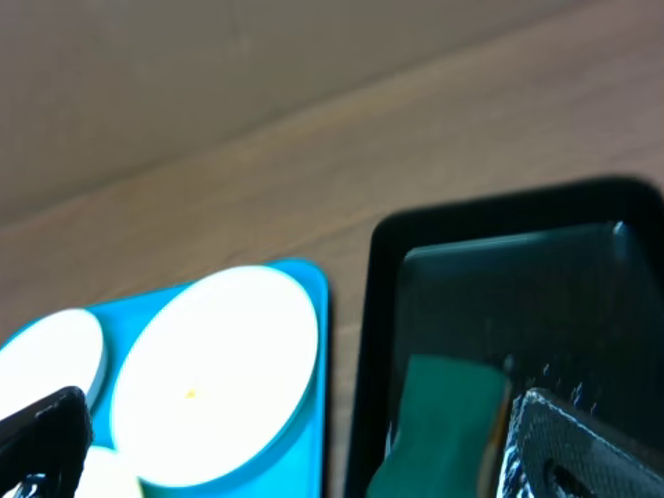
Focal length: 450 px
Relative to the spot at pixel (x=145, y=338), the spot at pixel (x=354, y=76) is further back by 18.8 cm.
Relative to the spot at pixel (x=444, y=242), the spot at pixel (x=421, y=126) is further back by 13.0 cm.
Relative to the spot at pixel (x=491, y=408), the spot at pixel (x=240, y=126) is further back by 39.2 cm.
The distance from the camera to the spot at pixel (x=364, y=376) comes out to 28.7 cm.
